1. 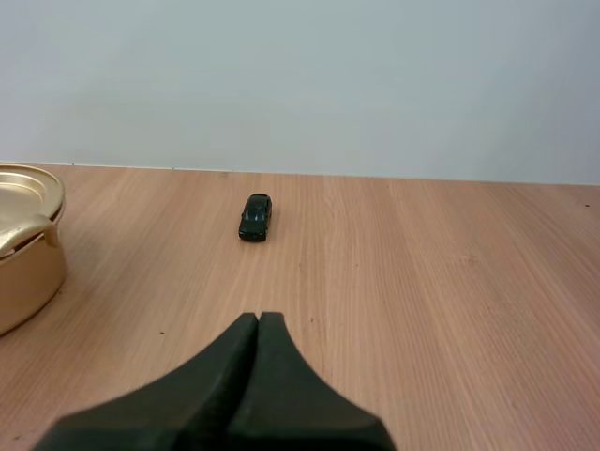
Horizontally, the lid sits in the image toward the left.
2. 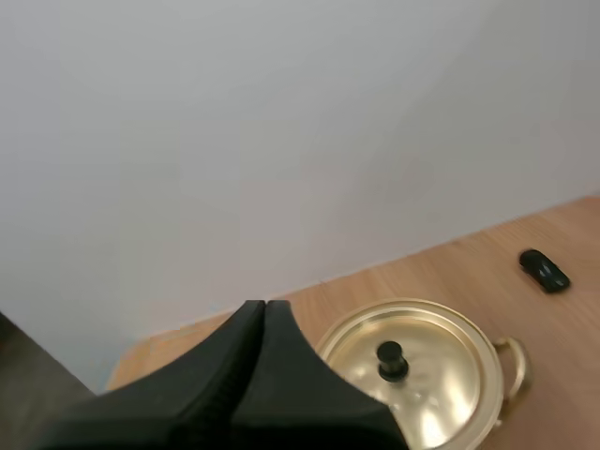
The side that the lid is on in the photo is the right.
